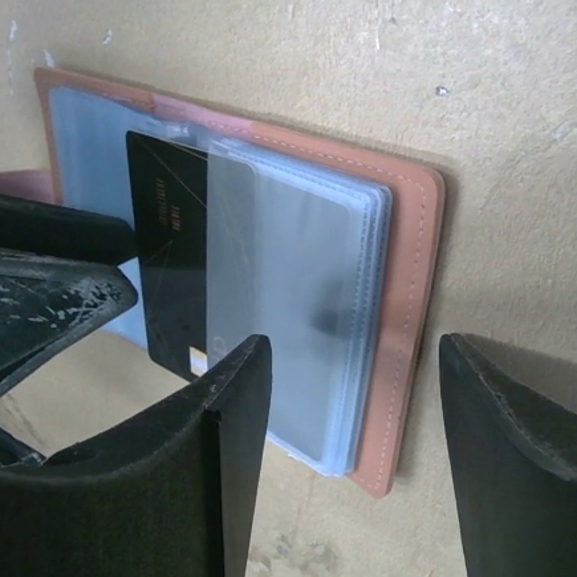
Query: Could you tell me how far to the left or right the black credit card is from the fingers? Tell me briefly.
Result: 56 mm to the left to line up with the black credit card.
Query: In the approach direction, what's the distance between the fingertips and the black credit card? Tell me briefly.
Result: That'd be 54 mm.
